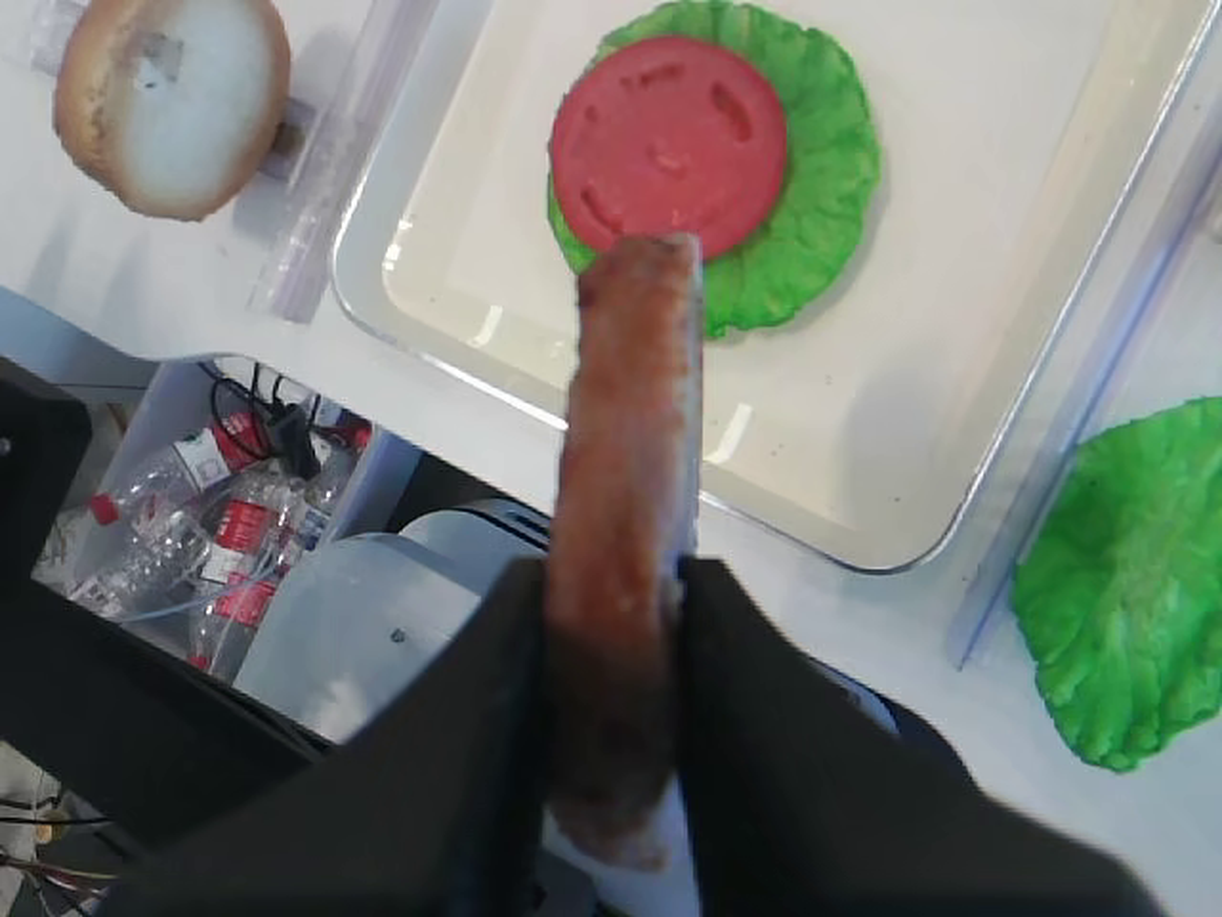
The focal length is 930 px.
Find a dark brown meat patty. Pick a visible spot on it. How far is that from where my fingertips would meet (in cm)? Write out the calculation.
Where the fingertips would meet: at (613, 619), depth ≈ 12.2 cm
Dark brown meat patty: at (629, 383), depth ≈ 10.5 cm
Forward = object depth − fingertip depth = 10.5 − 12.2 = -1.7 cm
Right of the fingertips ≈ 0.2 cm
Down from the fingertips ≈ -3.0 cm
Straight-line distance = √(forward² + right² + down²) = √((-1.7)² + 0.2² + (-3.0)²) = 3.5 cm
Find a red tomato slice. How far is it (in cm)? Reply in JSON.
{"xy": [669, 144], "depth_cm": 32.9}
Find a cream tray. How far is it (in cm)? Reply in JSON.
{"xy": [860, 430], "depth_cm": 34.4}
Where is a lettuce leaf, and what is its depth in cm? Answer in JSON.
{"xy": [812, 211], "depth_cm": 32.5}
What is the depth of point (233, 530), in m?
0.99
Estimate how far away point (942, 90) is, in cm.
33.7
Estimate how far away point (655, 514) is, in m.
0.10
